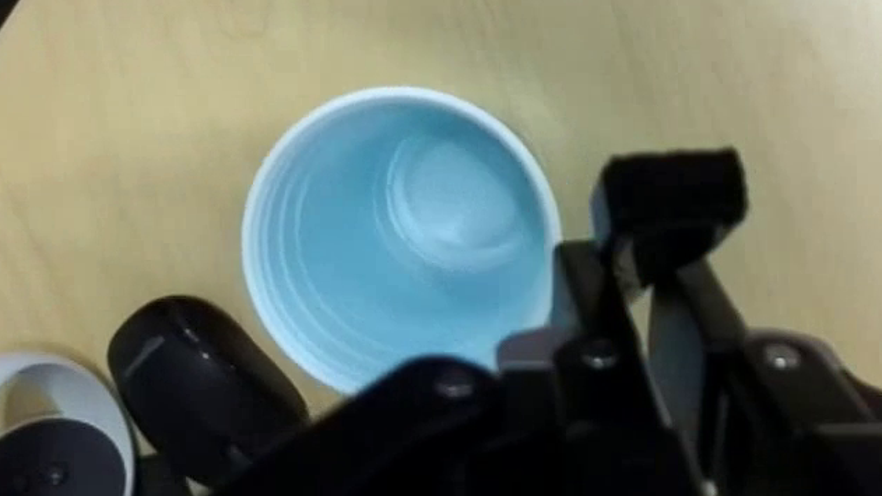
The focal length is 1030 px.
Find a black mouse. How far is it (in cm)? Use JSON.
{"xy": [211, 400], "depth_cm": 41.7}
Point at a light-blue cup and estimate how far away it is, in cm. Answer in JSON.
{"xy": [404, 232], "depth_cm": 40.7}
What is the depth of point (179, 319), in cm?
42.0
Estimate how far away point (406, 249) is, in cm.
40.2
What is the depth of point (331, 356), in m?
0.32
